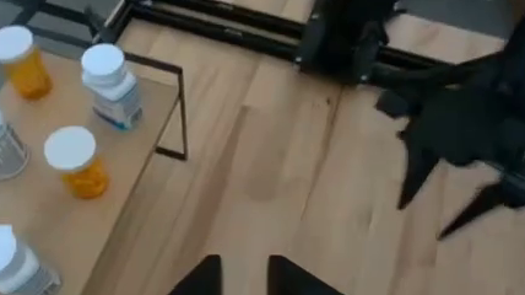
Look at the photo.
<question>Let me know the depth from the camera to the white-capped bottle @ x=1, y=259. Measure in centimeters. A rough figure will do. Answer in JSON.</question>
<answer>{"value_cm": 28}</answer>
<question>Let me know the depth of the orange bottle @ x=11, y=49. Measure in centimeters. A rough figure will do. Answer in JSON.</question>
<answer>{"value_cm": 39}</answer>
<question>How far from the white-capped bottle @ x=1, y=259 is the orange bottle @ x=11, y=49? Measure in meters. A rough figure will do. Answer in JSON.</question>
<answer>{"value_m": 0.22}</answer>
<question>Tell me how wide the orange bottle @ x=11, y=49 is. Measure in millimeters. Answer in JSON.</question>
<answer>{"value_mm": 38}</answer>
